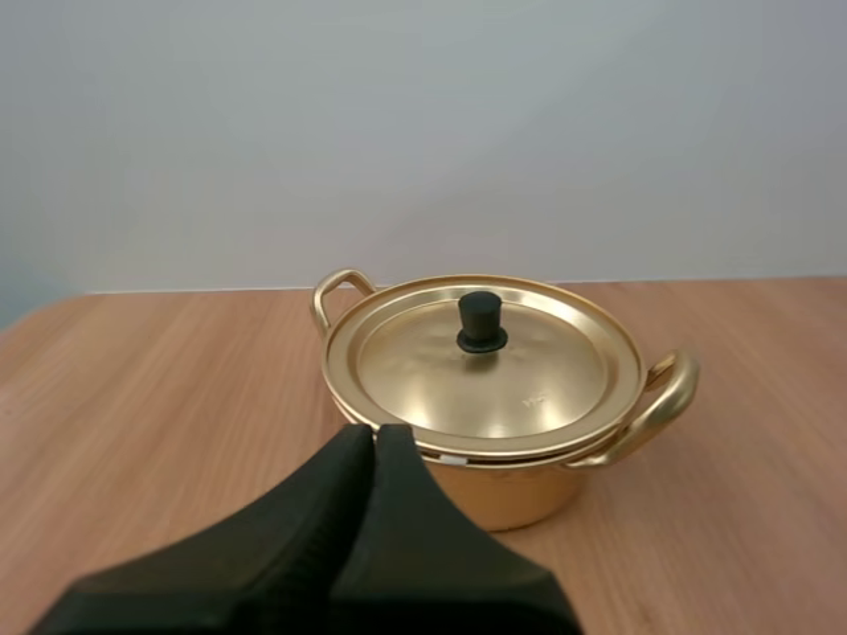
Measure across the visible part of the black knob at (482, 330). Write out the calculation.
Physical size ≈ 3.1 cm
Edge pixels: (482, 291), (482, 352)
Size in pixels = 352 − 291 = 61 px
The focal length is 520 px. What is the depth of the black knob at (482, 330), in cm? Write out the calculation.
Distance = focal length × physical size / size in pixels = 520 × 3.1 / 61 = 26.4 cm
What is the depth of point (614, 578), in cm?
23.9
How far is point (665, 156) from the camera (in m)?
0.45
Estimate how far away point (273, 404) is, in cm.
35.1
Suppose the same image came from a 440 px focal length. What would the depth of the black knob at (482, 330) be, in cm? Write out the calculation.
Distance = focal length × physical size / size in pixels = 440 × 3.1 / 61 = 22.4 cm
